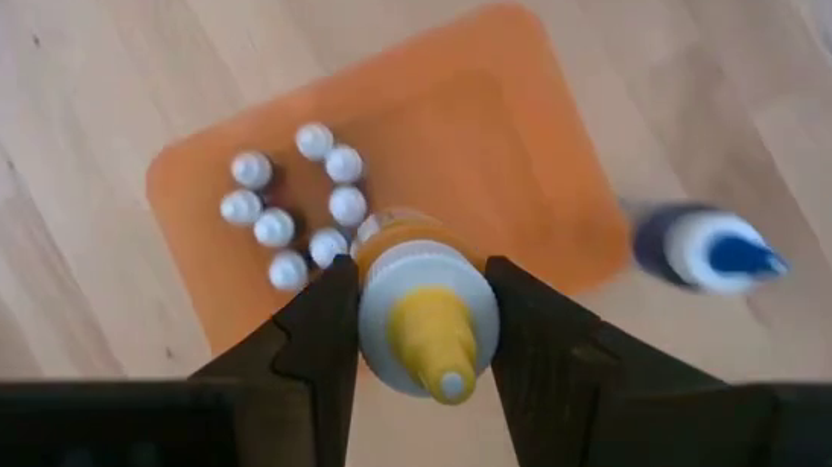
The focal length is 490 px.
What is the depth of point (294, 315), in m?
0.08
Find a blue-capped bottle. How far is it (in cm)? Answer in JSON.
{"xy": [701, 248], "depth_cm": 17.4}
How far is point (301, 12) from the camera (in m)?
0.27
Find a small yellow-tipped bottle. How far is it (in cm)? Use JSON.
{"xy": [428, 311], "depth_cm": 8.2}
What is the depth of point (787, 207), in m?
0.26
